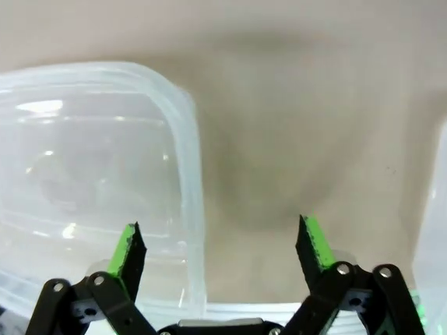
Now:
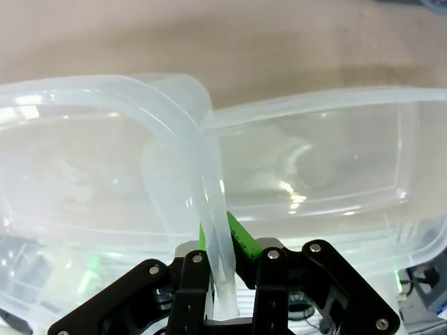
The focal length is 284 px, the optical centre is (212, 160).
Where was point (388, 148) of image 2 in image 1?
out of view
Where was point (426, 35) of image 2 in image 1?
out of view
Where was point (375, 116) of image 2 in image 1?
out of view
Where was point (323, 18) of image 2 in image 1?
out of view
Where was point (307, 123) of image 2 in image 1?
out of view
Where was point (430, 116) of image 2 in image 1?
out of view
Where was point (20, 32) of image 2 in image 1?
out of view
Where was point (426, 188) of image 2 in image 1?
out of view
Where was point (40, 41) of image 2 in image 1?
out of view
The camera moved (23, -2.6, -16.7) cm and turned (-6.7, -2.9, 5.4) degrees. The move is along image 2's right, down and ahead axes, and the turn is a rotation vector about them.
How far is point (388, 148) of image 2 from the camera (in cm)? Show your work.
Same point in image 1: out of view, so can't triangulate
Depth by eye ≈ 30.5 cm
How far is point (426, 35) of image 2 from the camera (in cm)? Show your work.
Same point in image 1: out of view, so can't triangulate
Depth by eye ≈ 23.3 cm
